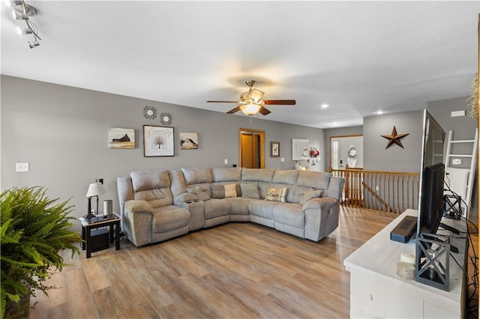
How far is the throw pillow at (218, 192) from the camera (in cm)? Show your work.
Endpoints: (210, 191), (224, 191)
Real size ≈ 29.8 cm
Size in the image = 224 − 210 = 14 px
Focal length ≈ 210 px
Depth = focal length × real size / size in the image = 210 × 29.8 / 14 = 447.0 cm
